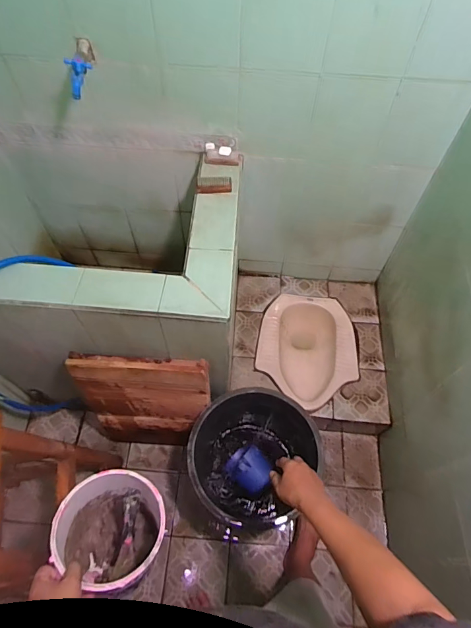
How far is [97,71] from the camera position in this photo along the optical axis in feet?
3.386

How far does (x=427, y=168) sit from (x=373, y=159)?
164 millimetres

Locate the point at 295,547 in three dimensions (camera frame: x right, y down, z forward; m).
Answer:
(0.210, 0.819, 1.379)

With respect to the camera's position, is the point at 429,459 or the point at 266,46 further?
the point at 429,459

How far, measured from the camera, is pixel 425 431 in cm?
119.1

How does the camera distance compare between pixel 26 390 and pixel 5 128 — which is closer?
pixel 5 128

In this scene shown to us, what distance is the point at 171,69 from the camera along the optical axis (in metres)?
1.028

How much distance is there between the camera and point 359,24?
911mm

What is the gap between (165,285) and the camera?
960 millimetres

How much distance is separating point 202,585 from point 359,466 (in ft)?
2.348

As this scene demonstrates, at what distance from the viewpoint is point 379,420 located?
145.0 cm

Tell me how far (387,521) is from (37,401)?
4.651 feet

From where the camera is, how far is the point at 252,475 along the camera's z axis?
1.368 metres

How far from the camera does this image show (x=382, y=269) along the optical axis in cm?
162.3

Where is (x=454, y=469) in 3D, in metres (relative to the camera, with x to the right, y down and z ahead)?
(0.567, 0.403, 1.017)

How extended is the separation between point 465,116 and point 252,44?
0.594 meters

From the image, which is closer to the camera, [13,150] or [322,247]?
[13,150]

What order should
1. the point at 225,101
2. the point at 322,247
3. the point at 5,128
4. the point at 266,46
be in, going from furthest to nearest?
1. the point at 322,247
2. the point at 5,128
3. the point at 225,101
4. the point at 266,46

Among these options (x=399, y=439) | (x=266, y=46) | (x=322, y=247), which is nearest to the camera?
(x=266, y=46)

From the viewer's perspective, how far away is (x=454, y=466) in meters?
1.023

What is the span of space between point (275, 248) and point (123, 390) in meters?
0.758

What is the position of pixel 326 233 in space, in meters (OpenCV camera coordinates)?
(0.339, -0.299, 1.455)

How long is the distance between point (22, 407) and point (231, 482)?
91.4cm
